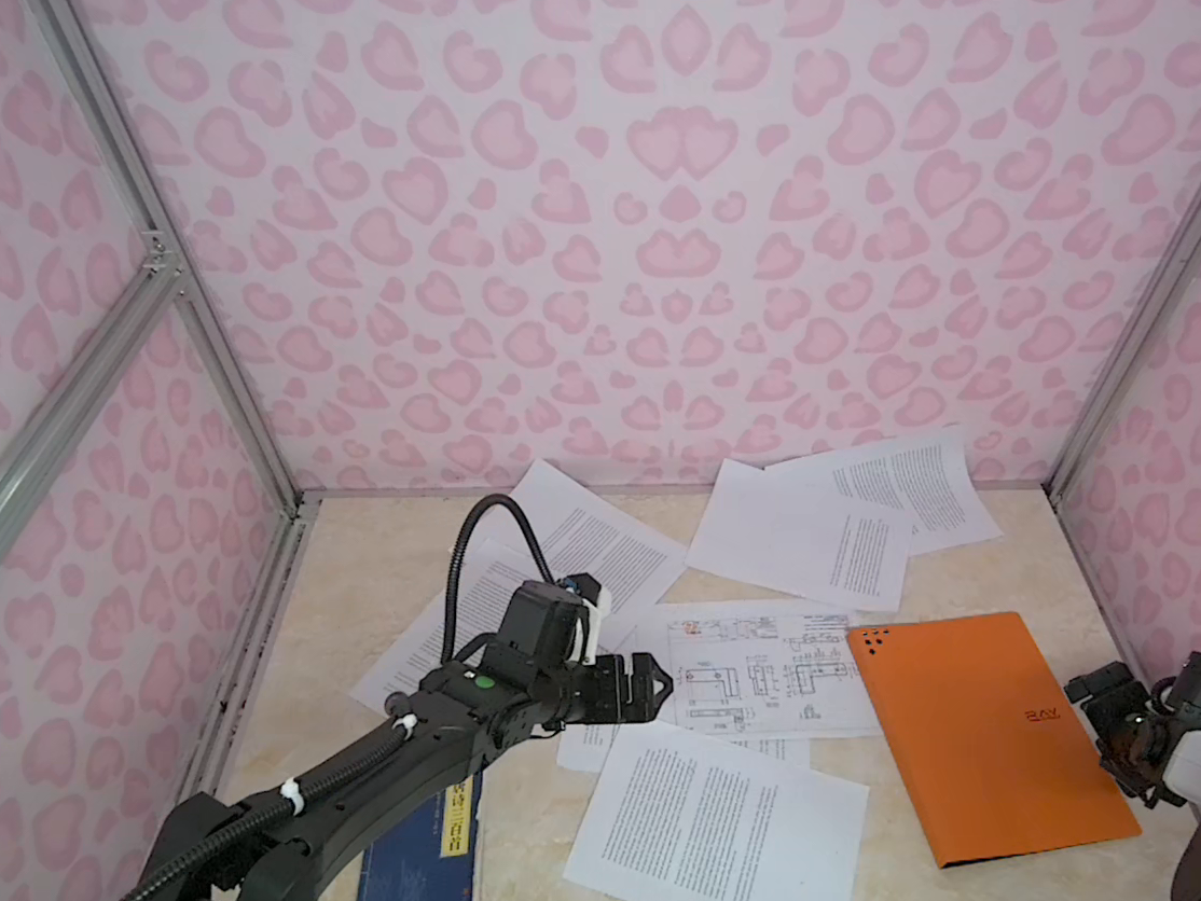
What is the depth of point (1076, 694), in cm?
89.0
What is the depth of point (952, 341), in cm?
107.5
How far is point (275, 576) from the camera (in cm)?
118.0
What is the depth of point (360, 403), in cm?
114.3
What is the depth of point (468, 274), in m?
1.000
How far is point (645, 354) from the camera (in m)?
1.089
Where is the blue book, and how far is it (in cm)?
(419, 882), 85.4 cm
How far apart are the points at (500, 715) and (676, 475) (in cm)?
70.8
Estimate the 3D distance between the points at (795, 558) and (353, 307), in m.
0.683
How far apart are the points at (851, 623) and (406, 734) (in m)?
0.685
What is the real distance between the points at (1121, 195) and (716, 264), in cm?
46.6
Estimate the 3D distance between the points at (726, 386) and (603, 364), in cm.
17.4
